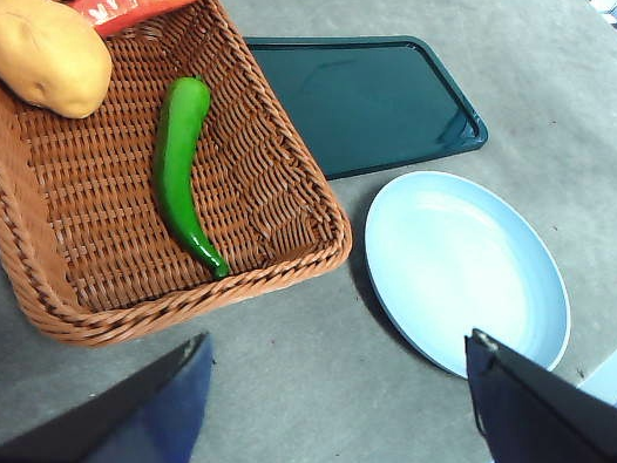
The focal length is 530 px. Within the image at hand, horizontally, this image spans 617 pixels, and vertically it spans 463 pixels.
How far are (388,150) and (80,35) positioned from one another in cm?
27.4

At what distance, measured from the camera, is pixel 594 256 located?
54.5cm

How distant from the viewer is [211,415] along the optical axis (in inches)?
12.57

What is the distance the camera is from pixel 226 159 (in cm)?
41.3

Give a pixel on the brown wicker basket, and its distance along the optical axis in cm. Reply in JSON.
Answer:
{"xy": [298, 152], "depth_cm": 37.5}

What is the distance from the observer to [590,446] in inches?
3.01

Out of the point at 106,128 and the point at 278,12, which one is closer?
the point at 106,128

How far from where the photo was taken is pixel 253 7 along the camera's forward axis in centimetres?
54.8

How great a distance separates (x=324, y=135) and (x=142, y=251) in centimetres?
20.7

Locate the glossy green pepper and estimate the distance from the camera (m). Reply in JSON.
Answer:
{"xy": [177, 169], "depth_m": 0.362}

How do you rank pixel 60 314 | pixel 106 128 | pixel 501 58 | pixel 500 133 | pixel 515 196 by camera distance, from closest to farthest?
pixel 60 314 → pixel 106 128 → pixel 515 196 → pixel 500 133 → pixel 501 58

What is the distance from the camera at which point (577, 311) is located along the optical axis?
1.604ft

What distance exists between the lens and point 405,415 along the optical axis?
1.198 ft

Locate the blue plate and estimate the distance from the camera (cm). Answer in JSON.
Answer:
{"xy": [467, 266], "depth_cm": 46.0}

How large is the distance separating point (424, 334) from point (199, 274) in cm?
17.5

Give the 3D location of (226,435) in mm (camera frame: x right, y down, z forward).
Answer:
(-48, 121, 316)

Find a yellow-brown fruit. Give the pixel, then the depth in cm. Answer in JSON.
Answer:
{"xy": [38, 48], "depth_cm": 33.3}

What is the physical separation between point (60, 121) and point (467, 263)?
336mm

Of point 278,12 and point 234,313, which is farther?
point 278,12

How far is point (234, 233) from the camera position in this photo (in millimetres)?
384

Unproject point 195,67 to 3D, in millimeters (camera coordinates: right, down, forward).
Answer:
(-91, -132, 439)
